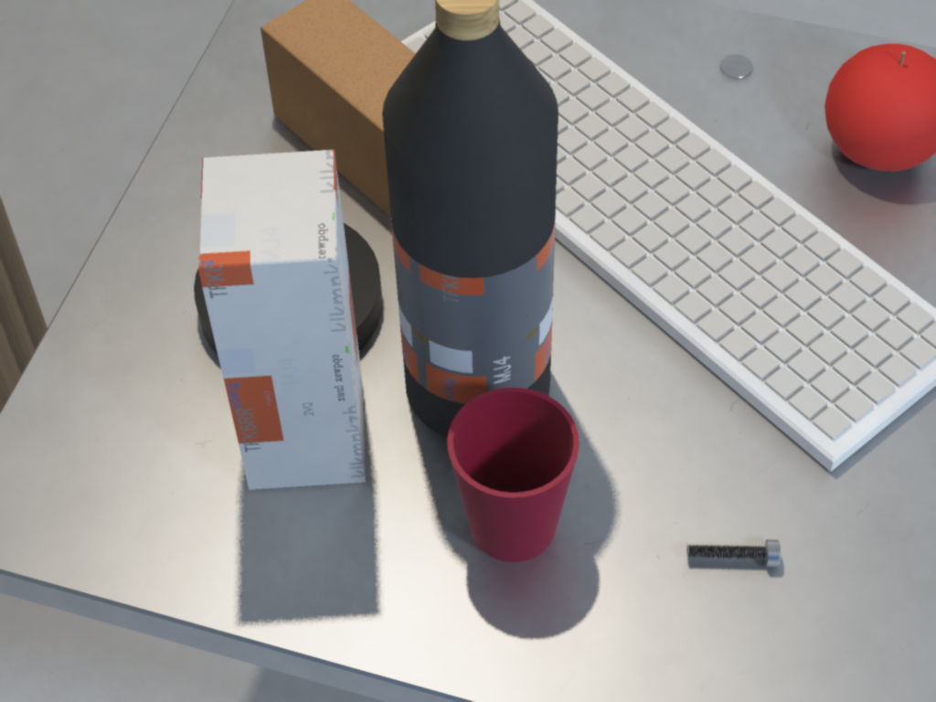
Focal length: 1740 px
Depth estimate for the keyboard at [724, 254], please. Measure in cm. Roughly is fine.

109 cm

Is the separation between the spot at [728, 284] and the camera under 80 cm?

nope

Which is the more faraway one, the coin at [736, 67] or the cup at [513, 460]?

the coin

Tell me: the bottle at [472, 213] or the spot at [928, 65], which is nearer the camera?

the bottle at [472, 213]

Which is the more distant of the spot at [483, 124] and the spot at [887, 129]?

the spot at [887, 129]

Is distance camera to the spot at [668, 701] smaller than 72 cm?

nope

distance camera the spot at [778, 355]
Measure in cm. Roughly is fine.

104 cm

what is distance between the coin at [736, 67] and the keyboard at [724, 254]
Measure in cm. Roughly is fine.

18 cm

